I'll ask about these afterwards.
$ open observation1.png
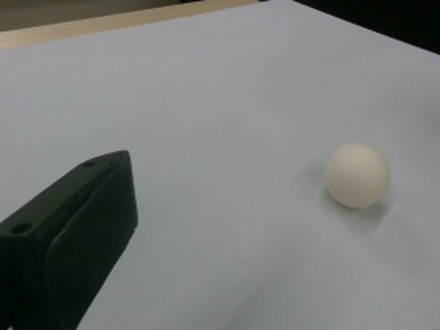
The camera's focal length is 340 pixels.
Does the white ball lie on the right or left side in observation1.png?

Right.

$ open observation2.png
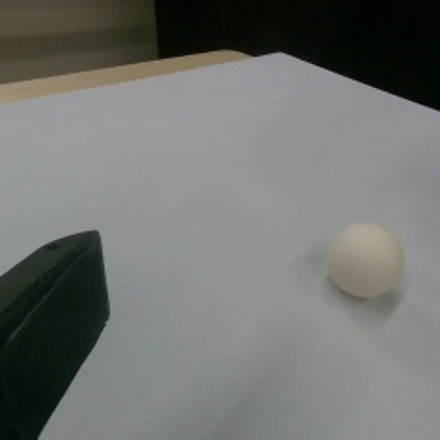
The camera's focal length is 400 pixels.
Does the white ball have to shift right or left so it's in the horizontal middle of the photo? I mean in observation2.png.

Left.

